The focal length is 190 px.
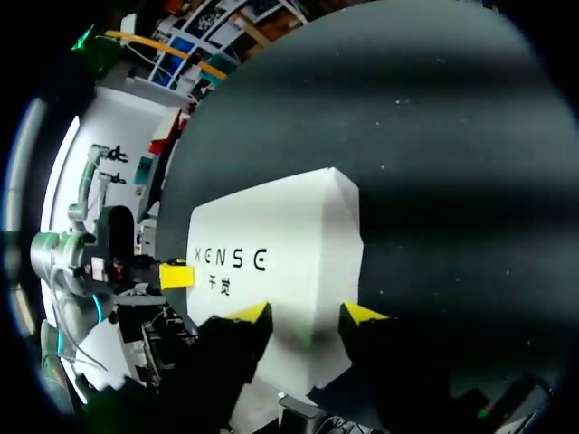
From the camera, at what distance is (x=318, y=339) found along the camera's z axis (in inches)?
3.56

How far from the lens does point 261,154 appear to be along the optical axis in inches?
8.69

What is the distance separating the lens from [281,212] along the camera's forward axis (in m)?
0.113

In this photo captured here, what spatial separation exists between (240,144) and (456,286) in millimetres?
308

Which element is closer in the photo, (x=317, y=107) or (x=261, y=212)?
(x=261, y=212)

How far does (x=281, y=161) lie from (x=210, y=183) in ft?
0.564

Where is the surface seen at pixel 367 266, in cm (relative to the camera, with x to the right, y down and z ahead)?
(4.7, 2.5, 12.8)

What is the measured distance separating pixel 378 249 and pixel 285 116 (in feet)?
0.632

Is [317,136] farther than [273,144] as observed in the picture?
No

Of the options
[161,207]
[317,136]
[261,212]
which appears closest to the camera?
[261,212]

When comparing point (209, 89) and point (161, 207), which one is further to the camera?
point (209, 89)

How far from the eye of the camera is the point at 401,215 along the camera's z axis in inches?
4.68

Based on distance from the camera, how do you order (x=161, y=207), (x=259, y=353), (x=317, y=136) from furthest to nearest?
(x=161, y=207)
(x=317, y=136)
(x=259, y=353)

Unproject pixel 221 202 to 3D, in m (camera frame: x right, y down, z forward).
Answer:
(-0.077, -0.027, 0.168)

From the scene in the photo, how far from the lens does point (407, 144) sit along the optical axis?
4.69 inches

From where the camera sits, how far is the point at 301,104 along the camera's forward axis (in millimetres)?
193

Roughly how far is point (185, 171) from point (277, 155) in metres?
0.361

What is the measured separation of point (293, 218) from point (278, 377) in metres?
0.104

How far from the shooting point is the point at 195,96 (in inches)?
86.07

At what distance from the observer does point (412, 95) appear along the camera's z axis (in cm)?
11.6

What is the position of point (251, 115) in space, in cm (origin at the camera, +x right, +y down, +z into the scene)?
(-8.1, -18.8, 25.8)

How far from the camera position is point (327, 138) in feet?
0.537

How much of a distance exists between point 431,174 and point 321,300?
0.369 ft
